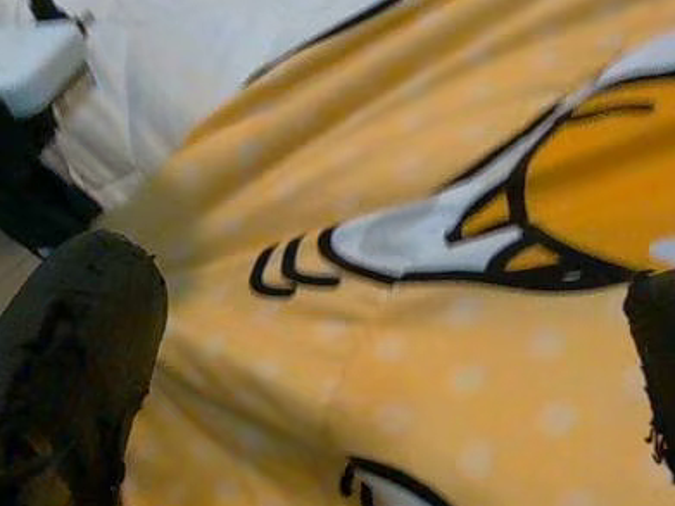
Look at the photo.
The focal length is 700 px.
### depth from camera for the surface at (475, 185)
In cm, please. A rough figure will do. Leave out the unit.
27

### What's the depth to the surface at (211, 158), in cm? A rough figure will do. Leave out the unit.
32

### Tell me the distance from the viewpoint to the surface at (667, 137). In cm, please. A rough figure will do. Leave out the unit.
24

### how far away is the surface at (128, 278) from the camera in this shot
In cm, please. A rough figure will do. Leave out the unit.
9

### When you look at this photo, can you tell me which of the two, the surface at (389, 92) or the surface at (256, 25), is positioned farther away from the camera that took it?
surface at (256, 25)

